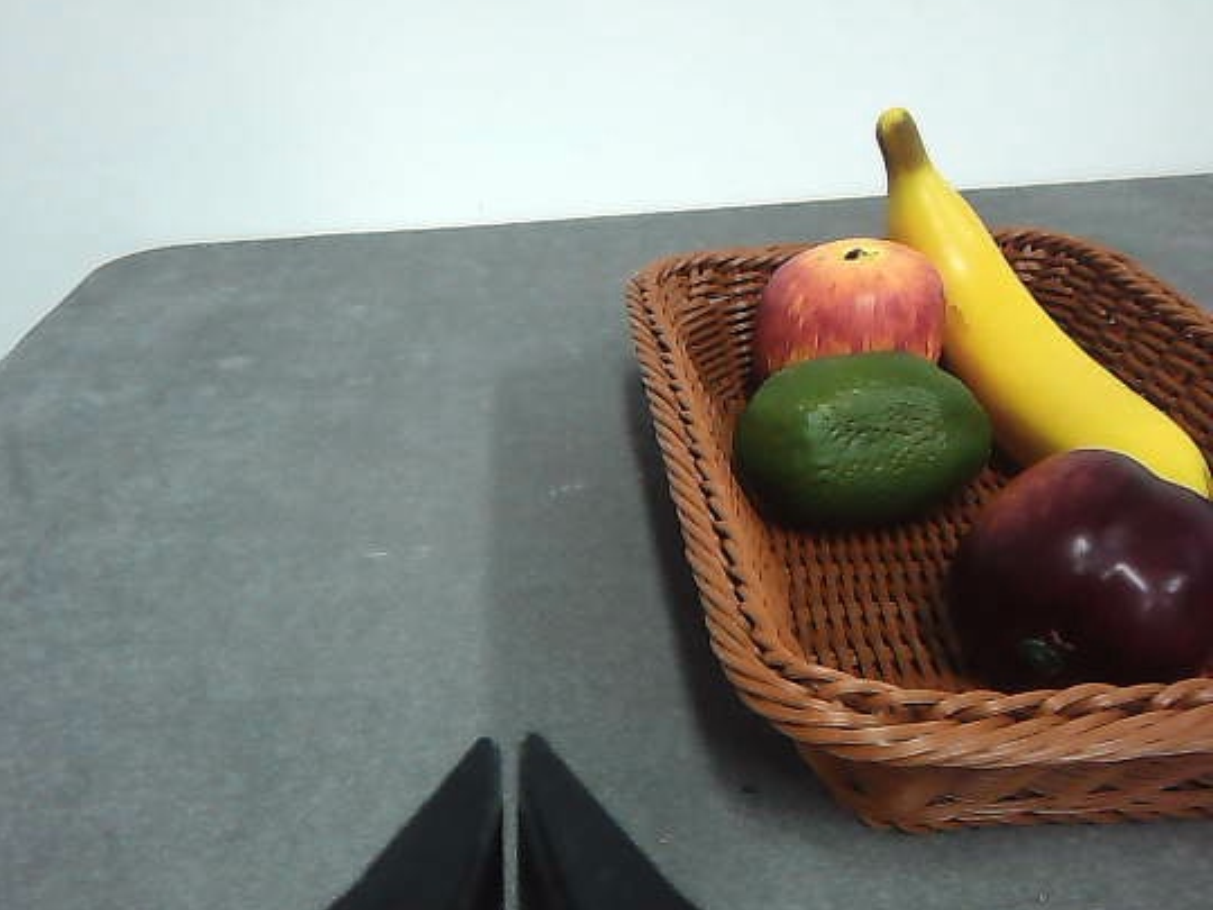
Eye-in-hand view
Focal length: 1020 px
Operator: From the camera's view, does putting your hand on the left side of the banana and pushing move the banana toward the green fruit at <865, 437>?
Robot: no
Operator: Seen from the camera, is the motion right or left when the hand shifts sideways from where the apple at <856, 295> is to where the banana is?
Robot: right
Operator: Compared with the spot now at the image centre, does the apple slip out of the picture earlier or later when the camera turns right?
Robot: later
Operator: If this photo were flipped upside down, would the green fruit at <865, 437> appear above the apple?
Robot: yes
